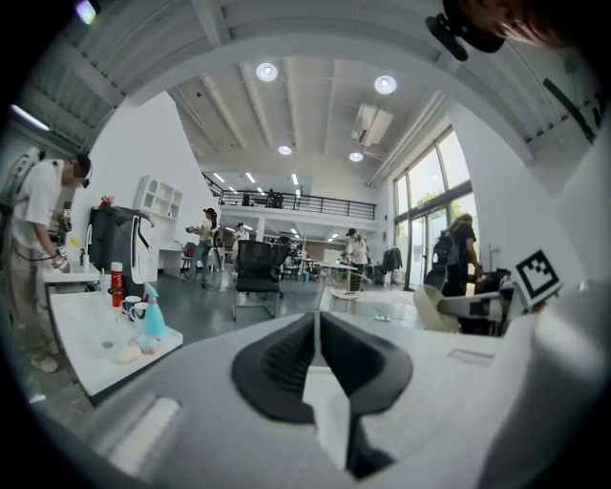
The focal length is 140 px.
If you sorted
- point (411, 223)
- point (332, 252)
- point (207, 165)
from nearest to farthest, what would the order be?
1. point (332, 252)
2. point (411, 223)
3. point (207, 165)

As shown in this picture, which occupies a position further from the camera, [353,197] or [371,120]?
[353,197]

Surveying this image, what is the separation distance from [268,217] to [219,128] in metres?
4.592

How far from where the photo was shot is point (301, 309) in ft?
6.691

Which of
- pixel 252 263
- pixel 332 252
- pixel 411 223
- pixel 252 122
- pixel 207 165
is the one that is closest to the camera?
pixel 252 263

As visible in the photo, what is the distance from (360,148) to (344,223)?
3276 millimetres

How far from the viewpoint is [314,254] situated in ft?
28.402

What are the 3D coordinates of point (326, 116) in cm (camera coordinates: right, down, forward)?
(47.8, -451.6, 425.6)

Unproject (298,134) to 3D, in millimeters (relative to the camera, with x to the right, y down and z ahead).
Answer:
(-597, -4442, 5145)

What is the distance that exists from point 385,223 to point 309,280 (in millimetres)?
3545

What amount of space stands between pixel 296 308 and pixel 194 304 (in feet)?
4.667

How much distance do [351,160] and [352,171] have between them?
561mm

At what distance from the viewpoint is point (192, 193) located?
2896 millimetres

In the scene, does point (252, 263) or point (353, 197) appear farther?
point (353, 197)

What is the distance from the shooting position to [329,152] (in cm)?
595.1

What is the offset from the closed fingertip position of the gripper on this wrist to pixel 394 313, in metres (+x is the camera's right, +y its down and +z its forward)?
(1.369, 1.165, 1.976)

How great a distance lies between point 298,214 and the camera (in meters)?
5.845

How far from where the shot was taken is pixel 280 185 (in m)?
7.940

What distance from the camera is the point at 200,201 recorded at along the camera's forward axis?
3.289 meters

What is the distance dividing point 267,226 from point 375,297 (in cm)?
600.3

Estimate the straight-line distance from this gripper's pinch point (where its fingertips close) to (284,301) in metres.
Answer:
2.449

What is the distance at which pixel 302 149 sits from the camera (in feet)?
20.082

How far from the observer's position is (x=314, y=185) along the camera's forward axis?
6.176m

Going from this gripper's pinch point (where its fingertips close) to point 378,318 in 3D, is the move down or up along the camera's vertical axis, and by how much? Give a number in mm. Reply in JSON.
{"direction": "down", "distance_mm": 1087}

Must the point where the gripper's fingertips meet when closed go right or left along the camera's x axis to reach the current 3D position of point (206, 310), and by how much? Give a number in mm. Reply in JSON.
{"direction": "left", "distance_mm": 1292}

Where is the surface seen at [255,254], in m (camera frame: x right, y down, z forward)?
(-0.771, 0.177, 1.857)

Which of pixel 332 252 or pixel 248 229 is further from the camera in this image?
pixel 248 229
